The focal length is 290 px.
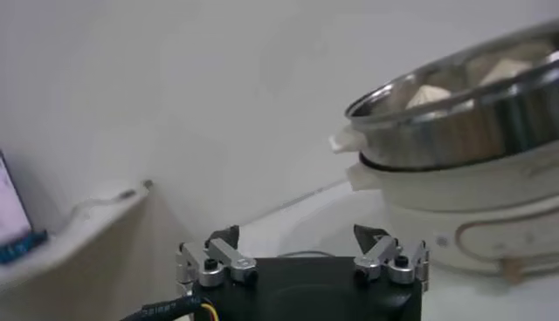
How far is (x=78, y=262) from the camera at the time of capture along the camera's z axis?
2.728 ft

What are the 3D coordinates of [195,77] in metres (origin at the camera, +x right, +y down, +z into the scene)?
(-0.209, -0.218, 0.711)

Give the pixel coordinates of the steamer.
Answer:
(455,148)

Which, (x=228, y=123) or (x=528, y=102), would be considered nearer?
(x=528, y=102)

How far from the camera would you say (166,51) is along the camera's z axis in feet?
2.276

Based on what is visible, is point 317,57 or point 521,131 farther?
point 317,57

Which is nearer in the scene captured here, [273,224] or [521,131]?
[521,131]

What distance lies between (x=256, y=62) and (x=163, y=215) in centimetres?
48.2

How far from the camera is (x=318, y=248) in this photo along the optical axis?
537 mm

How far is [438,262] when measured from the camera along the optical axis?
363 millimetres

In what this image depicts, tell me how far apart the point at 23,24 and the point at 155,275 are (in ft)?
2.357

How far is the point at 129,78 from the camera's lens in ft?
2.327

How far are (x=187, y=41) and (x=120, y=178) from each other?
1.320 ft

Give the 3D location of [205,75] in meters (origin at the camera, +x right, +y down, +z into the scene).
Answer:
(-0.183, -0.222, 0.710)

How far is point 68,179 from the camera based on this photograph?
0.774m

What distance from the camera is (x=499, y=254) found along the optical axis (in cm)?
30.2

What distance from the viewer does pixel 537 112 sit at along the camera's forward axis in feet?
0.817

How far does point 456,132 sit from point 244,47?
1.813 feet
